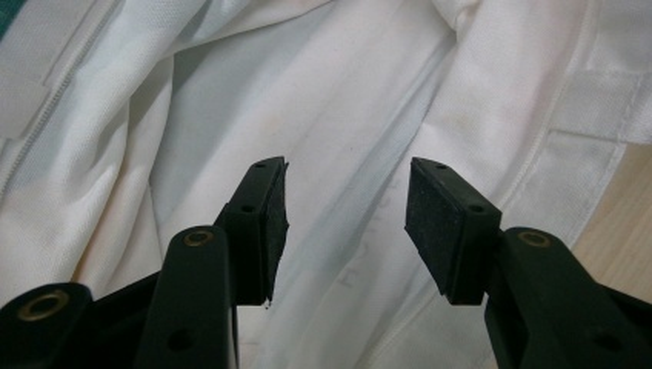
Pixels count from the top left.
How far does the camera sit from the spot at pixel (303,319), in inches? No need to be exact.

Close to 6 in.

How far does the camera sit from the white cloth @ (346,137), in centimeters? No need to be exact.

It's roughly 18 cm from the lens.

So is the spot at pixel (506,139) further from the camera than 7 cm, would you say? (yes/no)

yes

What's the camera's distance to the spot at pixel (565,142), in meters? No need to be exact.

Maybe 0.12 m.

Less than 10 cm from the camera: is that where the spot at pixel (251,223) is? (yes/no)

yes

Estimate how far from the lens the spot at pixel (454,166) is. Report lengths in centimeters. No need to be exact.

15 cm or so.

